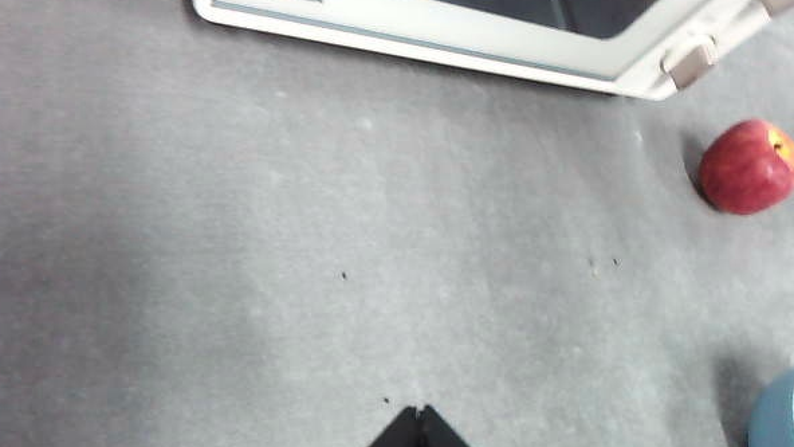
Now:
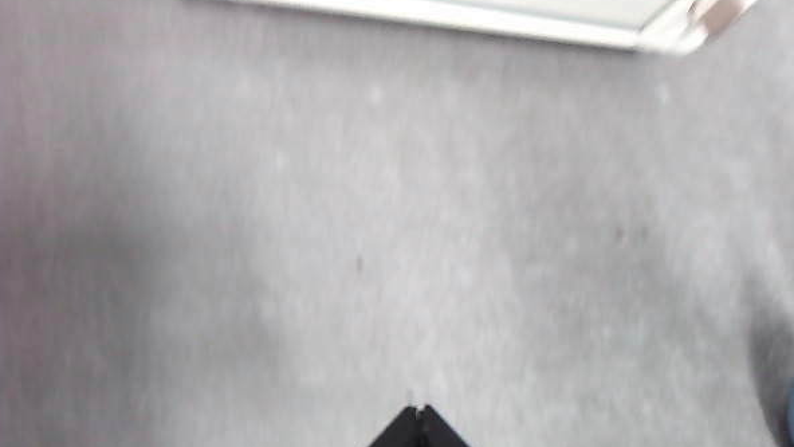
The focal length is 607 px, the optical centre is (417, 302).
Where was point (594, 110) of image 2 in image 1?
[571, 148]
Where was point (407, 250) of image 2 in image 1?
[389, 265]
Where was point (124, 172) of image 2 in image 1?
[128, 180]
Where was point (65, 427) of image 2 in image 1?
[58, 410]
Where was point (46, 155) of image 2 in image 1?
[58, 160]
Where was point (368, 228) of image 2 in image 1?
[353, 243]
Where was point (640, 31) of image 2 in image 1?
[614, 77]
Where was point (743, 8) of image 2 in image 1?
[708, 64]
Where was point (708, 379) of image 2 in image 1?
[673, 402]
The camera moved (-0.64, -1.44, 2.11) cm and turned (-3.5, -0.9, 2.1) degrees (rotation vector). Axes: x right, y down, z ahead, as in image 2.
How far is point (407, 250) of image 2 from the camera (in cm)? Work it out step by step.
Match in image 1: (389, 265)
Lens distortion: small
Without the rotation = (389, 265) rotated by (3.5, 0.9, -2.1) degrees = (396, 229)
Shift in y = 229 - 250 = -21 px
Pixels from centre = 229 - 302 = -73 px
Depth = (focal length · move down - pixels from centre · move ahead) / shift = (607 · (-1.44) - (-73) · 2.11) / (-21) = (-874.08 - (-154.03)) / (-21) = -720.05 / (-21) = 34.3 cm
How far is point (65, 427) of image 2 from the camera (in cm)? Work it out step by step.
Match in image 1: (58, 410)
Lens distortion: small
Without the rotation = (58, 410) rotated by (3.5, 0.9, -2.1) degrees = (78, 384)
Shift in y = 384 - 427 = -43 px
Pixels from centre = 384 - 302 = 82 px
Depth = (focal length · move down - pixels from centre · move ahead) / shift = (607 · (-1.44) - 82 · 2.11) / (-43) = (-874.08 - 173.02) / (-43) = -1047.1 / (-43) = 24.4 cm
